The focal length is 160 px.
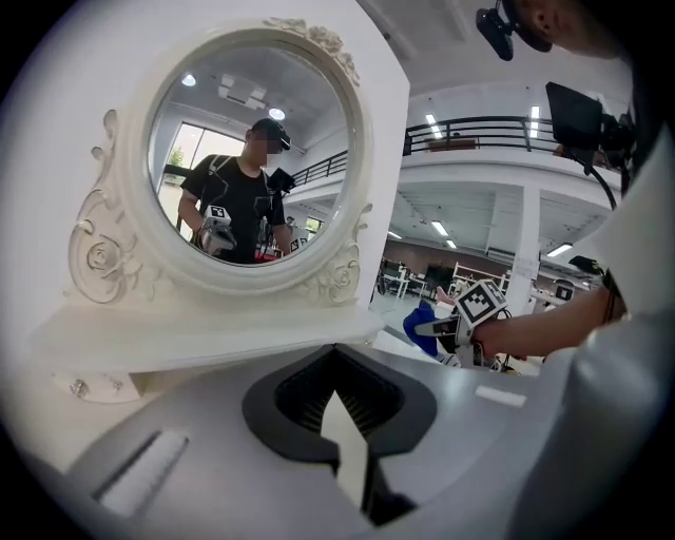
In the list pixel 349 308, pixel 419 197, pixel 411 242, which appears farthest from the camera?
pixel 411 242

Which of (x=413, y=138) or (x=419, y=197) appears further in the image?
(x=419, y=197)

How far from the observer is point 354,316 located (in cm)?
43.8

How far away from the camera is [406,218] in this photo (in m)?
4.09

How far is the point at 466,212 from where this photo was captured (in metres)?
2.90

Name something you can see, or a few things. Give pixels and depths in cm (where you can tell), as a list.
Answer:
- blue cloth [422,317]: 33.2 cm
- mirror [248,169]

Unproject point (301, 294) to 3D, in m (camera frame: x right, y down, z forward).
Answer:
(-0.076, 0.069, 0.378)

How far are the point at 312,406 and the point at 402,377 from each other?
0.06m

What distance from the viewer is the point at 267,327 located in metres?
0.29

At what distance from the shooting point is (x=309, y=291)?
0.39 m

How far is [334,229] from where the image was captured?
1.284ft

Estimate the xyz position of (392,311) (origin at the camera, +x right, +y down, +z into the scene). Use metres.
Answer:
(1.492, 1.128, 3.737)

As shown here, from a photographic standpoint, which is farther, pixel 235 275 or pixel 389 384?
pixel 235 275

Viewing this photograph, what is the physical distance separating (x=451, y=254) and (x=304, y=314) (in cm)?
586.0

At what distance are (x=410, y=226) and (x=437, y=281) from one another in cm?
200.2

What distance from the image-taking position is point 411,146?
2.47 meters

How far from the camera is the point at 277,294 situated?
337mm

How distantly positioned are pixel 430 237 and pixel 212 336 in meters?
5.53
